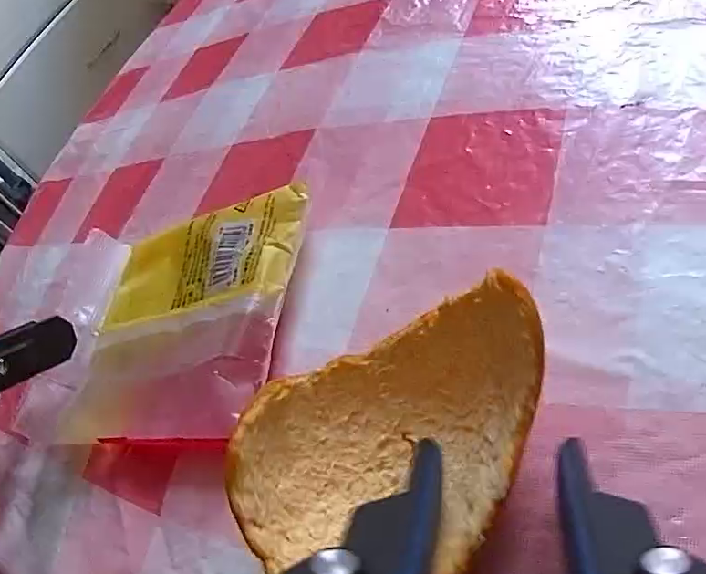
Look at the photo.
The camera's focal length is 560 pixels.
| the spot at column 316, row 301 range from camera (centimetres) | 19.0 |
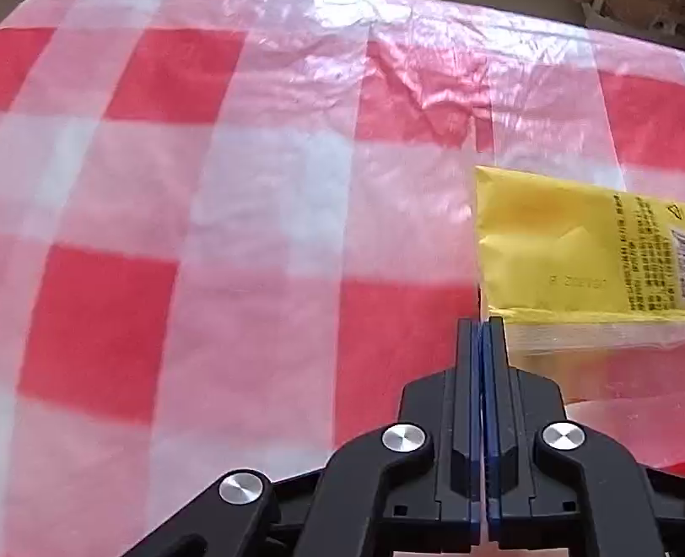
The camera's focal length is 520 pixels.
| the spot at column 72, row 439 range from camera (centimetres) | 14.5 |
